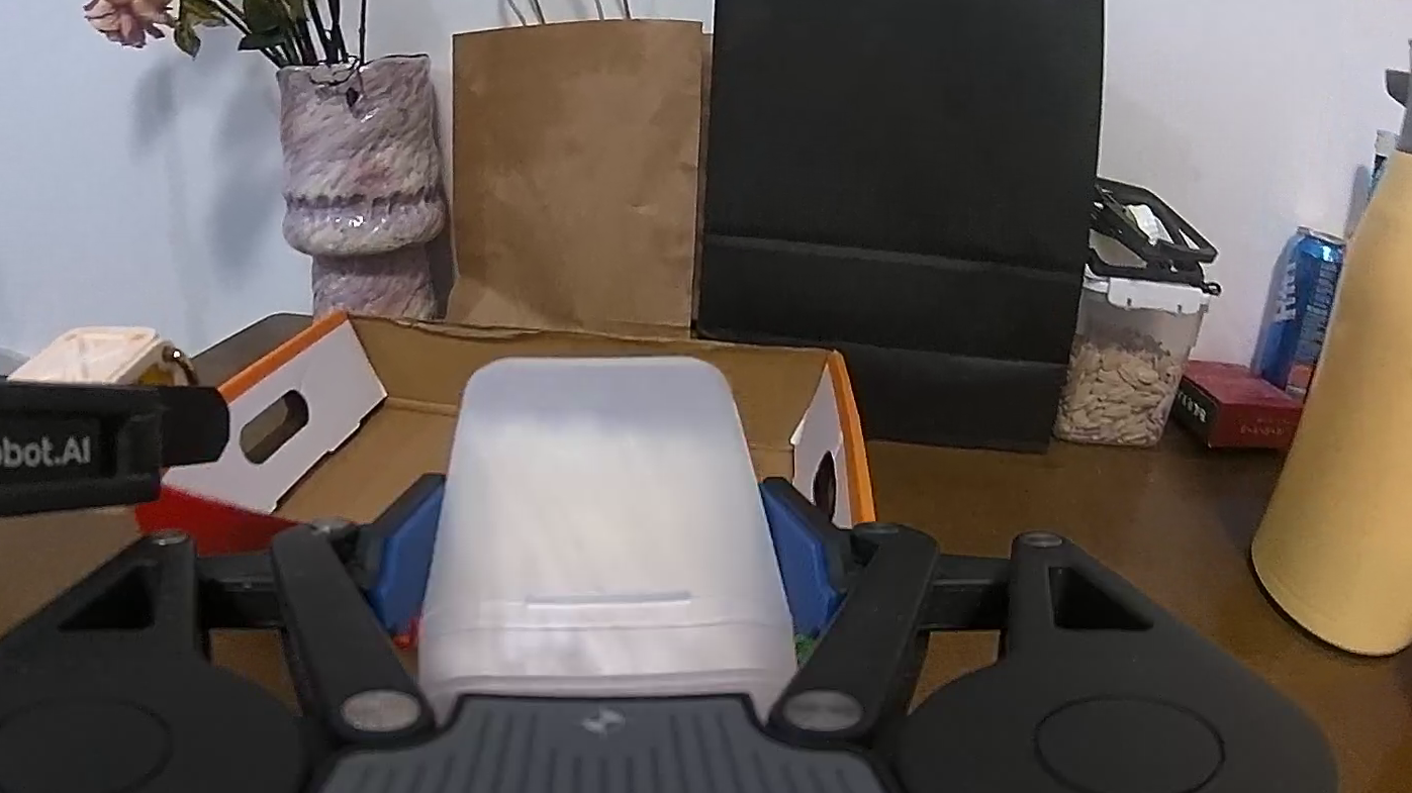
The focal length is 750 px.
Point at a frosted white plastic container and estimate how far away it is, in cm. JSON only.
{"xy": [605, 557], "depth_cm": 10.8}
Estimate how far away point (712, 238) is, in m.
0.474
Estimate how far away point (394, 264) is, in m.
0.572
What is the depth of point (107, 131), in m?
0.743
